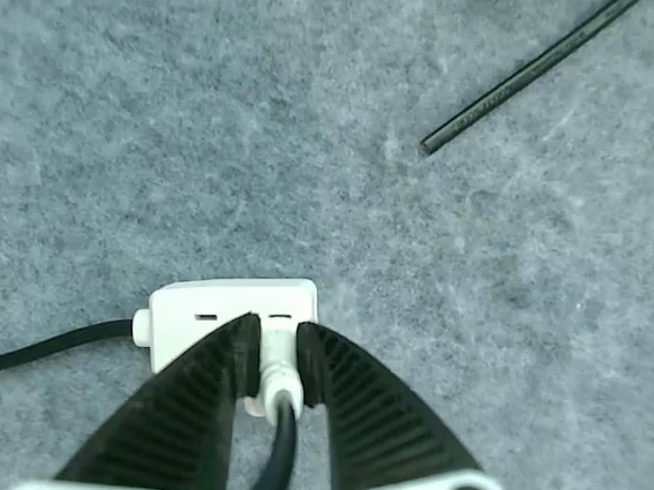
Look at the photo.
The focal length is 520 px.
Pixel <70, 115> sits 201 mm from the camera.
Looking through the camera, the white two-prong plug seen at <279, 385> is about 115 mm away.
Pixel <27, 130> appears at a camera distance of 203 mm.
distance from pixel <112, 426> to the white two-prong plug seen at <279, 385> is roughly 37 mm
